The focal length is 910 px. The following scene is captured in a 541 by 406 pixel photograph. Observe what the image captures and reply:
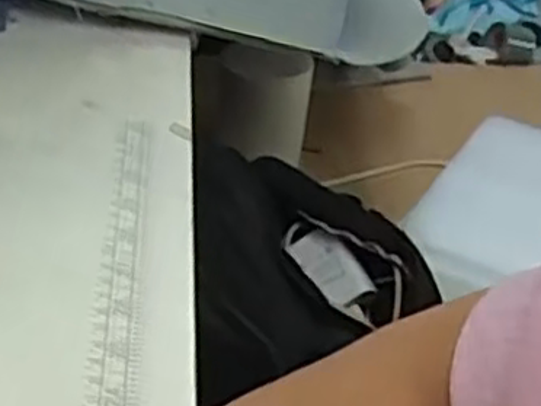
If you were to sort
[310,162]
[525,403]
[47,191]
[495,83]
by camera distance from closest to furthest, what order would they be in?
[525,403], [47,191], [310,162], [495,83]

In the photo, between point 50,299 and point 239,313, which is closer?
point 50,299

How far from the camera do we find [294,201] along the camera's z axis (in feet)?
2.116

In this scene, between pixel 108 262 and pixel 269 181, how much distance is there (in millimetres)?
243

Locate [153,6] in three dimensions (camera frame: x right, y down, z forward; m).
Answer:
(-0.080, -0.134, 0.608)

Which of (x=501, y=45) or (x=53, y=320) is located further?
(x=501, y=45)

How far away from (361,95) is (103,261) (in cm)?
56.8

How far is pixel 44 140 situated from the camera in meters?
0.503

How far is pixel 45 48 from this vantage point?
1.933 ft

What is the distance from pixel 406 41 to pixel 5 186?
0.302m

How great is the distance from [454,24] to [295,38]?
640 millimetres

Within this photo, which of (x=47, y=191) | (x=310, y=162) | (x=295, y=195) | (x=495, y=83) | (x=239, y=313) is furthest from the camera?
(x=495, y=83)

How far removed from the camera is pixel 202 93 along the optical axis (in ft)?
2.626

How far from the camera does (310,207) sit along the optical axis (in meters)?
0.649

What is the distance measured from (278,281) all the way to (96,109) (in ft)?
0.500

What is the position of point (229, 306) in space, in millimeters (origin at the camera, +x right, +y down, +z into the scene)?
(-25, 61, 541)

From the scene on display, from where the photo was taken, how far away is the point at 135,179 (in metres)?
0.469

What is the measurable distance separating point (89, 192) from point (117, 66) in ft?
0.423

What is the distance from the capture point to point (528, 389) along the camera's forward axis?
0.861 feet

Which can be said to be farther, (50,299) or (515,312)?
(50,299)

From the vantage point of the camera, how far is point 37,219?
439mm

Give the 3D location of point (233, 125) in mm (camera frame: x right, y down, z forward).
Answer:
(-34, -70, 824)

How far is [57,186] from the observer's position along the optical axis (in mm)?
467
